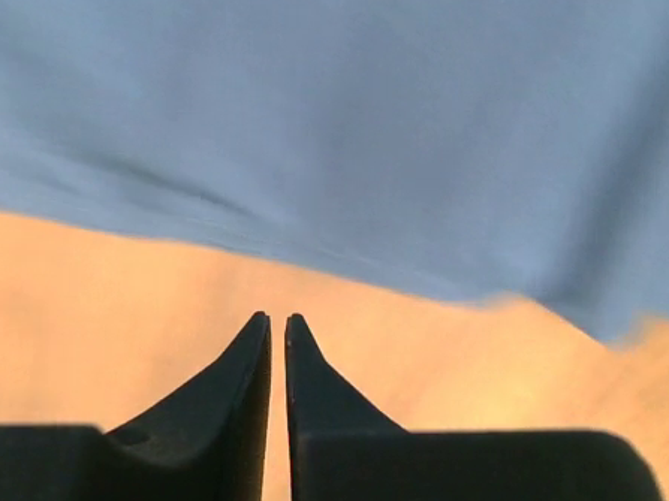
- Please compute the straight-line distance between pixel column 609, row 97 and the shirt near column 341, row 65. Give it in mm. Roughly is fine. Reply in plain English.
- About 78mm, straight-line.
- Let me know the depth of pixel column 460, row 385. Give it in mm. Roughly is fine. Reply in plain English.
- Pixel column 460, row 385 sits about 241mm away.
- Camera distance of the shirt near column 341, row 65? Give it in mm. Roughly is fine. Reply in plain English.
- About 174mm.
- From where this photo was taken, how far away is pixel column 386, row 192? Give it in mm. Roughly is fine. Reply in plain English.
- 196mm, roughly.
- I want to know how far pixel column 217, row 226 is from the camera. Give it in mm. Roughly is fine. Reply in plain English.
- 209mm from the camera.
